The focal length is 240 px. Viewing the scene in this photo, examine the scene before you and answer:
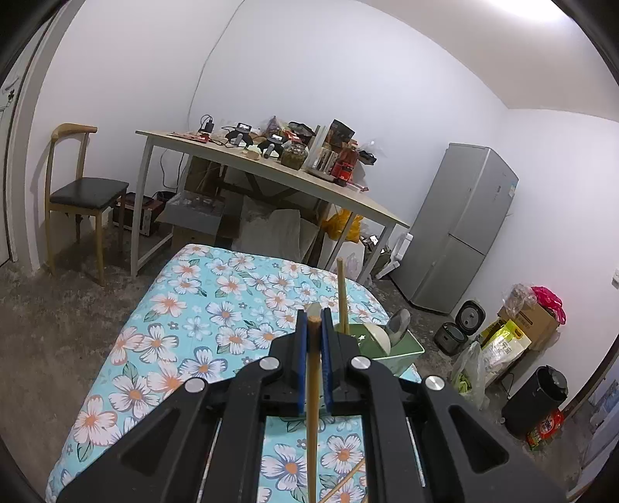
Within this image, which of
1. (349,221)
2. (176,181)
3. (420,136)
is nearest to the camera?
(349,221)

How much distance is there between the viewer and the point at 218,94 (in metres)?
1.66

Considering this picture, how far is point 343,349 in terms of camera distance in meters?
0.09

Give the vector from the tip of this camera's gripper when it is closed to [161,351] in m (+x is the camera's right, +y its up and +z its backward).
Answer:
(-0.214, -0.096, -0.148)

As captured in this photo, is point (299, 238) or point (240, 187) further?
point (240, 187)

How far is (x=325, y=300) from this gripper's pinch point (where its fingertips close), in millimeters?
464

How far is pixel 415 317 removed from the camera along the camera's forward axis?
1.88 metres

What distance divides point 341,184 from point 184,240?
89.7 centimetres

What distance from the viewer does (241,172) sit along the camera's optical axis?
5.959 feet

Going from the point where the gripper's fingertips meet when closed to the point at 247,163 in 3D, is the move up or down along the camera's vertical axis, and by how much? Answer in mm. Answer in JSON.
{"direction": "up", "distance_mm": 399}

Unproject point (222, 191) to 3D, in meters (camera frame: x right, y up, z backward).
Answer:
(-0.697, 0.551, -1.752)

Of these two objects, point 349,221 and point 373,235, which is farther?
point 373,235

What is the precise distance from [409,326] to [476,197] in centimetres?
120.9

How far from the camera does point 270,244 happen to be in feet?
4.63

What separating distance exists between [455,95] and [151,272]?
3.09 m

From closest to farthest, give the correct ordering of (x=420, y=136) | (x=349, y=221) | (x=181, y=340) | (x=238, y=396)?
1. (x=238, y=396)
2. (x=181, y=340)
3. (x=349, y=221)
4. (x=420, y=136)

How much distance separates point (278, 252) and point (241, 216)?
1.075 ft

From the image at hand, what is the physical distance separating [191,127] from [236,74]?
647mm

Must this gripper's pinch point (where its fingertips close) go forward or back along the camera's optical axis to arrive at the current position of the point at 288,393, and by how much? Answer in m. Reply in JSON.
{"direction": "back", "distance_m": 0.060}

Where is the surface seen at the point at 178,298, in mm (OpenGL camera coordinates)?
(-241, -69, -388)

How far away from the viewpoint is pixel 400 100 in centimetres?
177.0

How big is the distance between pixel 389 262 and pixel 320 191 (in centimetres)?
154.2

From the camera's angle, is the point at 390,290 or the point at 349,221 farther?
the point at 390,290

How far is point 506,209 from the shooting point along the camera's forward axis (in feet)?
5.43

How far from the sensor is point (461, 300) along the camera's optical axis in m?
2.11

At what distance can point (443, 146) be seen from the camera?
1976mm

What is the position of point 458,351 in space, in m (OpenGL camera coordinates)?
(1.168, -0.708, -1.509)
